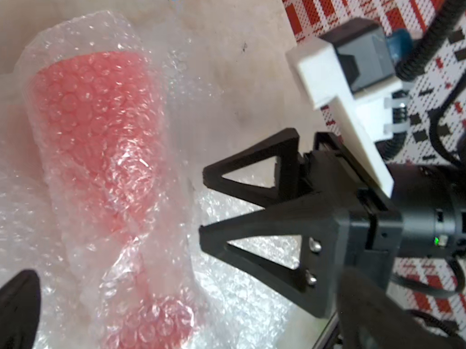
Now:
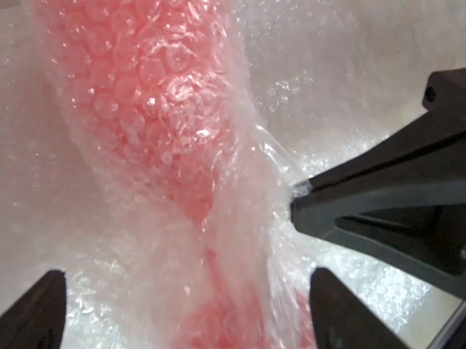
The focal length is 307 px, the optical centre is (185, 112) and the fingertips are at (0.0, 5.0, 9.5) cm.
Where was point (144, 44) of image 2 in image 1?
[112, 119]
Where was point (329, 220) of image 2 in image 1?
[221, 243]
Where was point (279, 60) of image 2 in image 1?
[182, 134]
